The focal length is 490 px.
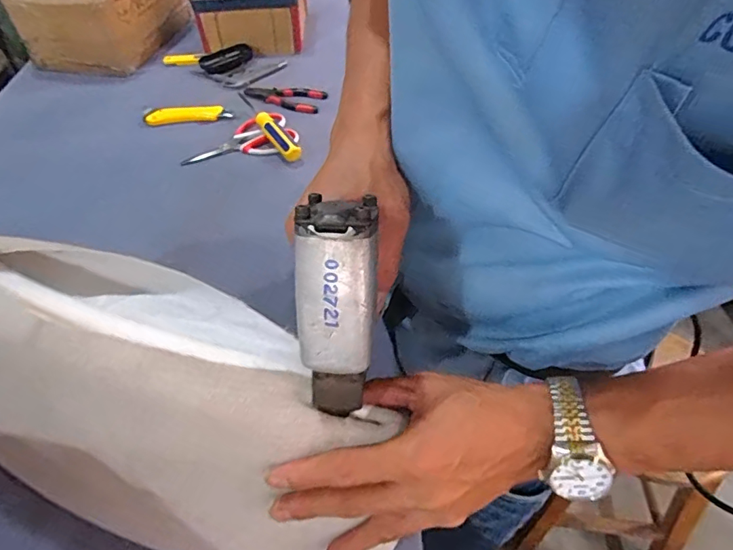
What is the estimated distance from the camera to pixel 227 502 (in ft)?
1.096

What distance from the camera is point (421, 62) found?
0.885 ft

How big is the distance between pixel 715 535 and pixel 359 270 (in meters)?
1.165

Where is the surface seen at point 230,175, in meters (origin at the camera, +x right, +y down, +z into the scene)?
(-0.237, -0.174, 0.822)

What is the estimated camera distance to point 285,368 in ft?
1.026

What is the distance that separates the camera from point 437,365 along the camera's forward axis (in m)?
0.462

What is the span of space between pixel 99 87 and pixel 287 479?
0.959 m

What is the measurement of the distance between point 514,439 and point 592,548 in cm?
100.5

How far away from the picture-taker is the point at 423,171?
1.056ft

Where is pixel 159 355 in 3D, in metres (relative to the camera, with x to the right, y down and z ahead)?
(-0.124, 0.046, 0.287)

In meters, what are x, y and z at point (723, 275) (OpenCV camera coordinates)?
(0.167, -0.001, 0.244)

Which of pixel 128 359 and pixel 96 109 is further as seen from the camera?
pixel 96 109

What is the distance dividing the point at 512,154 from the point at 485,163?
0.074 ft

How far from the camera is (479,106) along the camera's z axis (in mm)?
257

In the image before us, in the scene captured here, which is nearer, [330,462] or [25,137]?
[330,462]

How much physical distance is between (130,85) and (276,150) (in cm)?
42.1

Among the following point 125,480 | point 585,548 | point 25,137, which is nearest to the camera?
point 125,480

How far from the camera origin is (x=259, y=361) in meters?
0.314

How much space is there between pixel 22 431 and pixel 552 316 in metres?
0.395

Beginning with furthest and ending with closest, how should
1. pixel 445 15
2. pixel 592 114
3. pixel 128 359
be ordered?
1. pixel 128 359
2. pixel 445 15
3. pixel 592 114

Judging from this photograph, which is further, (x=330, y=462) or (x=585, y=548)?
(x=585, y=548)

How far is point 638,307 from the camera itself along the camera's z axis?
302 millimetres

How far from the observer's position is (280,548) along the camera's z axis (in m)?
0.358
